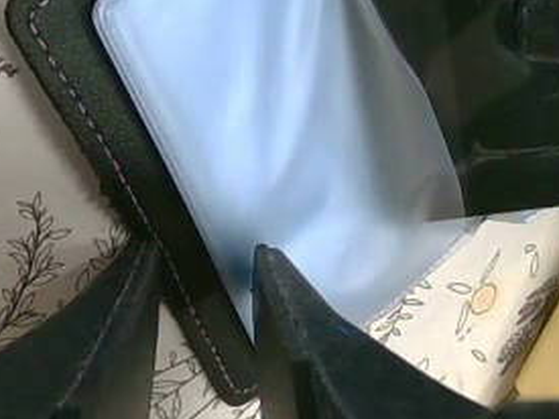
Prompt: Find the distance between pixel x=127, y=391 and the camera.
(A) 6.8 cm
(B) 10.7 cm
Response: (B) 10.7 cm

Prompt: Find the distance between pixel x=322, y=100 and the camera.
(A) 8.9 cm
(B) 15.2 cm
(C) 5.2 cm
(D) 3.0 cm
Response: (B) 15.2 cm

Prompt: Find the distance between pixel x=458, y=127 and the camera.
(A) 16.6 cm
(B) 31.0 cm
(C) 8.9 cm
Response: (A) 16.6 cm

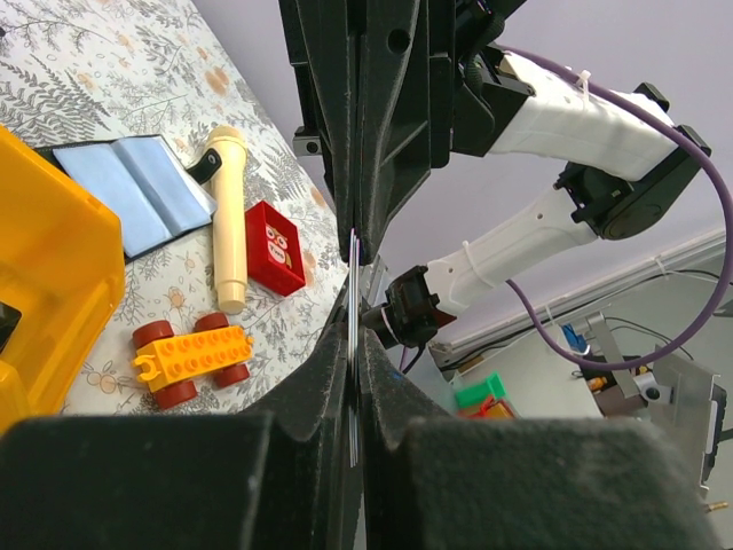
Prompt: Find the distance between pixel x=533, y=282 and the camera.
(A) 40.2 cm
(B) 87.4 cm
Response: (B) 87.4 cm

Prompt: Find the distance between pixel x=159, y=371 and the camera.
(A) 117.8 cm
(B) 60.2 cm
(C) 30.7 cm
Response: (C) 30.7 cm

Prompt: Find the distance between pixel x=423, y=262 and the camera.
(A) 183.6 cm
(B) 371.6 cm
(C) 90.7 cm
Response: (C) 90.7 cm

